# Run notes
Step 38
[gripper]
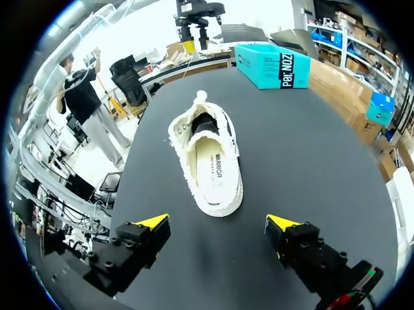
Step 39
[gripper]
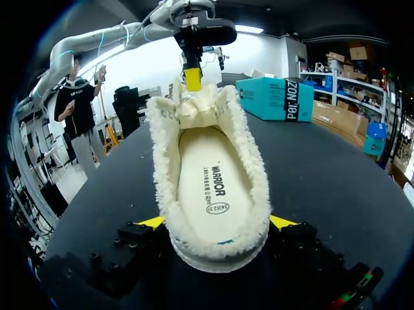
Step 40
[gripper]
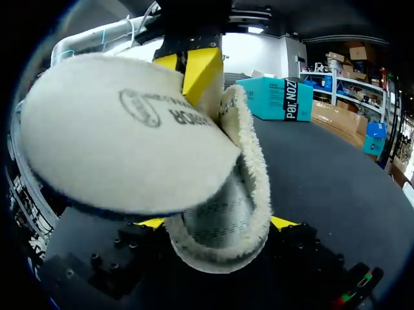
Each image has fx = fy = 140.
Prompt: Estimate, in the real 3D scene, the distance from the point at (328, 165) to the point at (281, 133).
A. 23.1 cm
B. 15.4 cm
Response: B.

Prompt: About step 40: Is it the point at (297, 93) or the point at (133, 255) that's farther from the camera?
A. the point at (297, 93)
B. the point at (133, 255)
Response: A.

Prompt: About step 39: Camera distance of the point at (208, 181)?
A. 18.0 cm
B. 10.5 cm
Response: B.

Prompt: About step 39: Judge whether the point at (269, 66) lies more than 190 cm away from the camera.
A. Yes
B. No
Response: A.

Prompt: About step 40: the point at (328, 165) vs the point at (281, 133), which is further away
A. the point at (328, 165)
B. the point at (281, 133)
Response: B.

